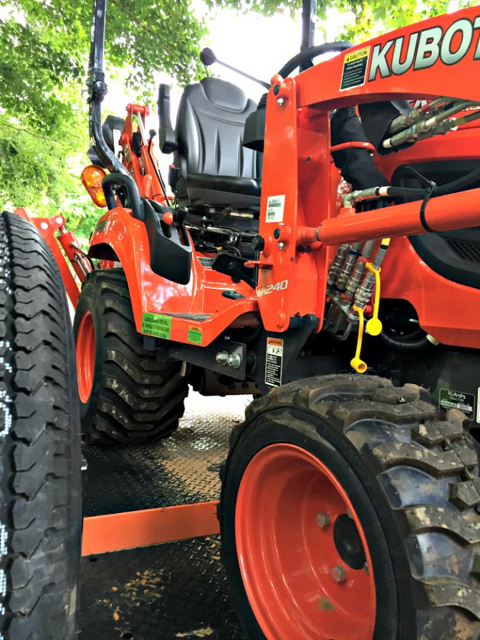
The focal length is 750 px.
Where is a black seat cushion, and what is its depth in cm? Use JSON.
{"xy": [214, 142], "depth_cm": 323.3}
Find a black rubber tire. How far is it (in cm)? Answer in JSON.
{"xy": [125, 370], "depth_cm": 253.7}
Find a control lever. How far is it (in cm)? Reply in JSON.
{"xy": [213, 59], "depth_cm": 203.3}
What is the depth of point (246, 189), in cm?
271.3
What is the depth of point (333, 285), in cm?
195.1
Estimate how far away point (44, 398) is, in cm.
141.0
